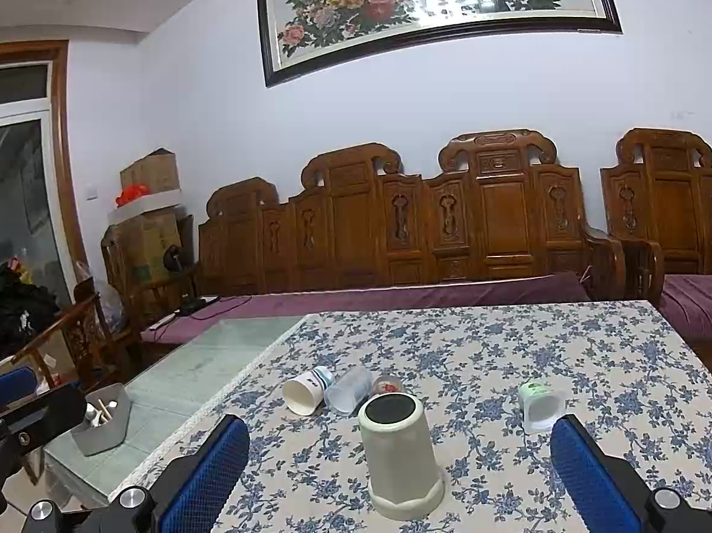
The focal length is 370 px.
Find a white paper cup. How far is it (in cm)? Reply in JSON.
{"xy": [302, 392], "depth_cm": 61.8}
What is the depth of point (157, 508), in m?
0.066
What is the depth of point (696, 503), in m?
0.293
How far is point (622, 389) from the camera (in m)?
0.538
